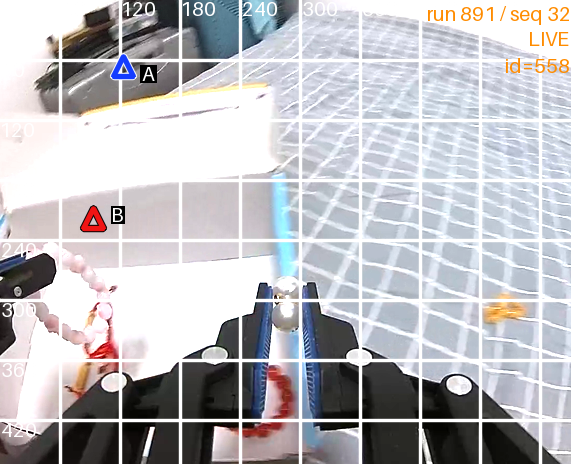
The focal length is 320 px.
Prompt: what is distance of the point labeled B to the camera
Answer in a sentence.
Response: The point labeled B has a depth from the camera of 30.8 cm.

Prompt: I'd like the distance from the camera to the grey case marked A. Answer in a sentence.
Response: The range from the camera to the grey case marked A is 65.7 cm.

